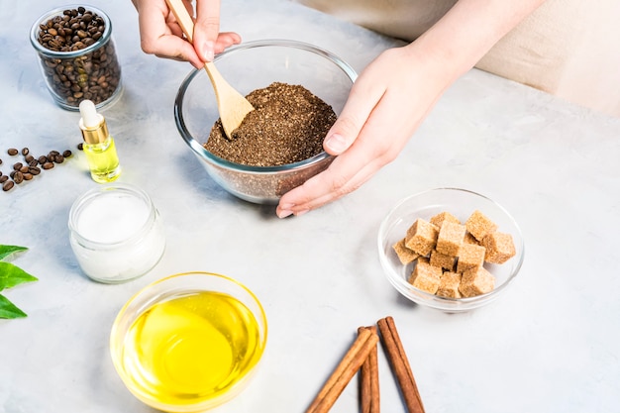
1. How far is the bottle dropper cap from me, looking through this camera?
34.5 inches
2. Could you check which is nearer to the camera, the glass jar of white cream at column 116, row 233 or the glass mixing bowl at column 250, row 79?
the glass jar of white cream
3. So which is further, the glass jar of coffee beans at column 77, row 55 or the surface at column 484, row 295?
the glass jar of coffee beans at column 77, row 55
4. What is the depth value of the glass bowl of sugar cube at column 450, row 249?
32.9 inches
